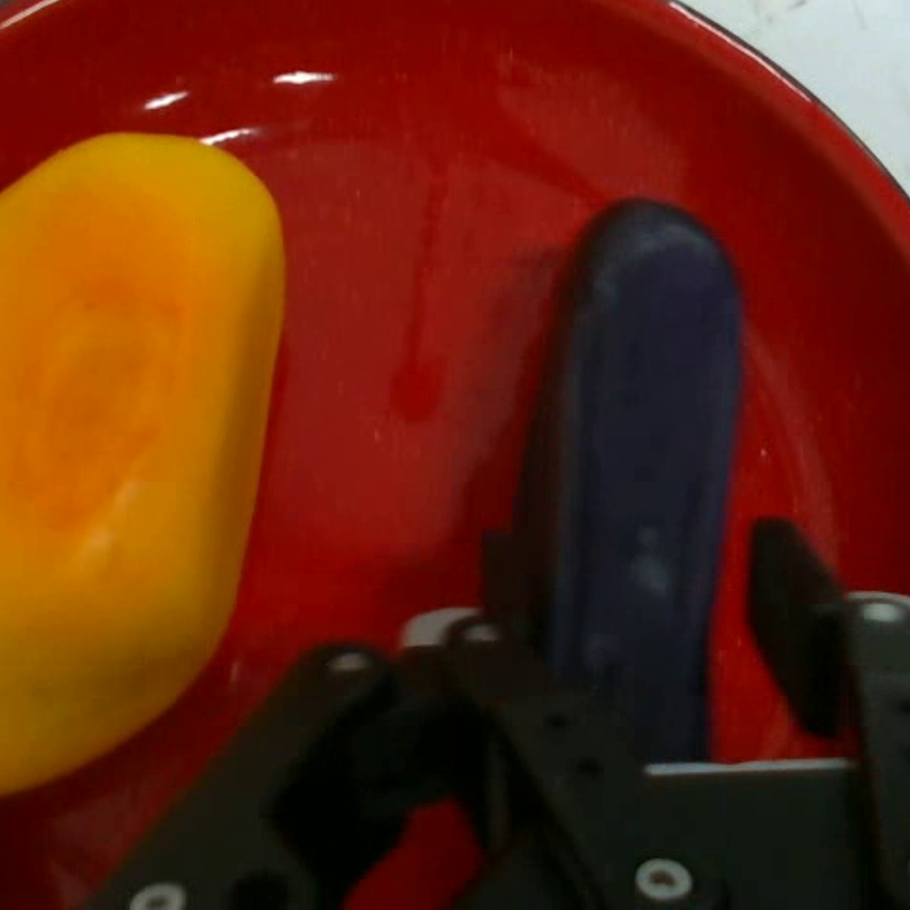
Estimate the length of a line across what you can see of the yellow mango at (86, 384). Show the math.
Actual size ≈ 11.7 cm
Edges: (3, 797), (137, 135)
Size in pixels = √((137 − 3)² + (797 − 135)²) = 675 px
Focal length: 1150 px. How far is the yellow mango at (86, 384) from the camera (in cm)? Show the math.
Depth = focal length × actual size / size in pixels = 1150 × 11.7 / 675 = 19.9 cm
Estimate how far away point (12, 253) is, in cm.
19.8
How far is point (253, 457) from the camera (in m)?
0.212
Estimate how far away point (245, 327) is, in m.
0.204
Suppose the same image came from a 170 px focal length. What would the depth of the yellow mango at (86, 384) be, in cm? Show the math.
Depth = focal length × actual size / size in pixels = 170 × 11.7 / 675 = 2.9 cm
